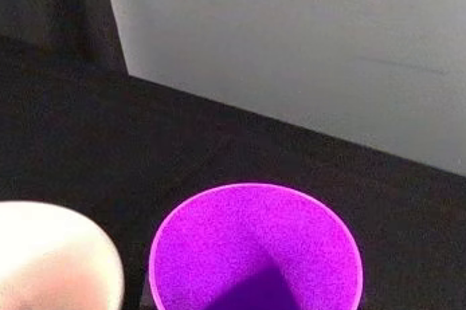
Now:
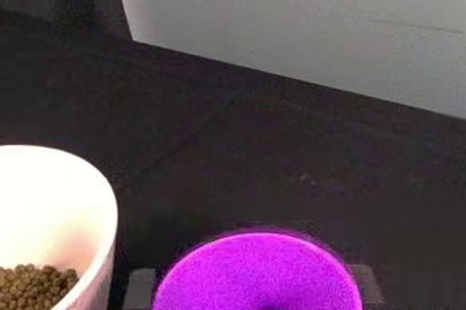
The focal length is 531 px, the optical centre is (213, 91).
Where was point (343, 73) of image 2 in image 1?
[331, 106]
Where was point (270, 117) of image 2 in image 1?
[263, 162]
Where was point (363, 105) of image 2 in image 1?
[352, 153]
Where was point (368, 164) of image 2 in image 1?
[356, 215]
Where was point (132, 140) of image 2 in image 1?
[129, 181]
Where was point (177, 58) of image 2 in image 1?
[173, 95]
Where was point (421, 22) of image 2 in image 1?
[408, 61]
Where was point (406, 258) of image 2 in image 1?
out of view
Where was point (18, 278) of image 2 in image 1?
out of view
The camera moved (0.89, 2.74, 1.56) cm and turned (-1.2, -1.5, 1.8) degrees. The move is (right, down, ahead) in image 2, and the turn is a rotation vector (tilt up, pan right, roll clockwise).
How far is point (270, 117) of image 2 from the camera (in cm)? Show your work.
Same point in image 1: (263, 162)
Lens distortion: small
With the camera's turn undone = (263, 162) rotated by (1.2, 1.5, -1.8) degrees = (279, 149)
Shift in y = 149 - 117 = 32 px
Pixels from centre = 149 - 91 = 58 px
Depth = (focal length * move down - pixels from centre * move ahead) / shift = (531 * 2.74 - 58 * 1.56) / 32 = (1454.94 - 90.48) / 32 = 1364.46 / 32 = 42.6 cm
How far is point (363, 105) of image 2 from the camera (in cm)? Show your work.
Same point in image 1: (352, 153)
Lens distortion: small
With the camera's turn undone = (352, 153) rotated by (1.2, 1.5, -1.8) degrees = (368, 138)
Shift in y = 138 - 105 = 33 px
Pixels from centre = 138 - 91 = 47 px
Depth = (focal length * move down - pixels from centre * move ahead) / shift = (531 * 2.74 - 47 * 1.56) / 33 = (1454.94 - 73.32) / 33 = 1381.62 / 33 = 41.9 cm
